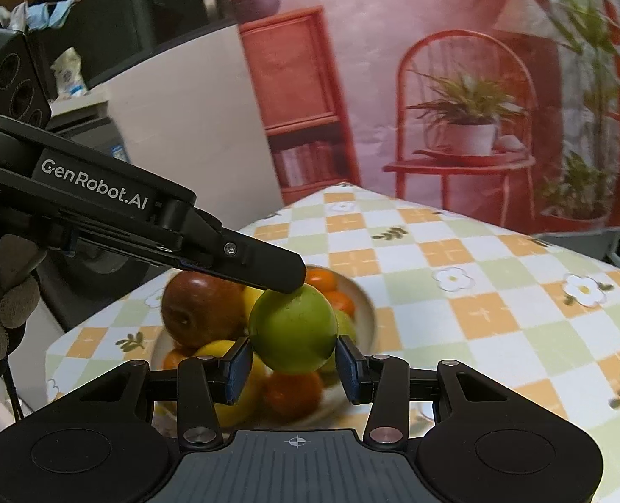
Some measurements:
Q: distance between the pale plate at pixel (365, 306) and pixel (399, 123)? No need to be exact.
That's roughly 0.60 m.

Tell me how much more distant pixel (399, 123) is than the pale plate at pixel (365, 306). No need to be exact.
It's 0.45 m farther away.

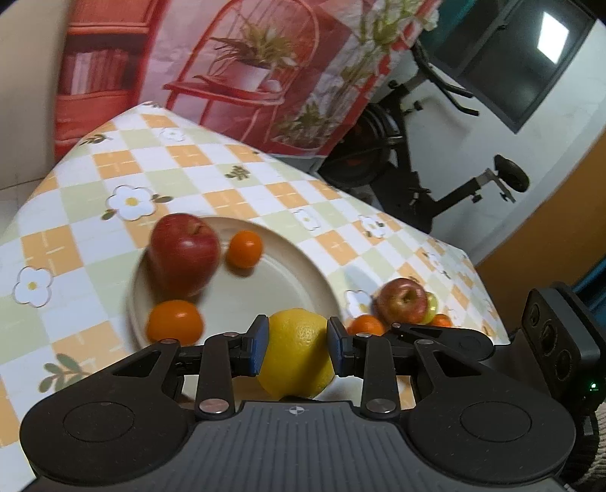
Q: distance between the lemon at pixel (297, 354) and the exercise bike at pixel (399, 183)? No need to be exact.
That's roughly 1.36 m.

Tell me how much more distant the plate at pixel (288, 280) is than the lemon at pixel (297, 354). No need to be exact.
It's 0.15 m farther away.

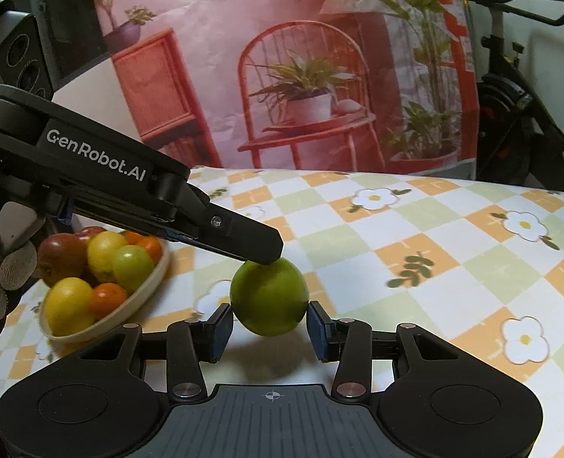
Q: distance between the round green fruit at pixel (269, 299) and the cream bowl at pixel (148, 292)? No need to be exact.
That's roughly 0.16 m.

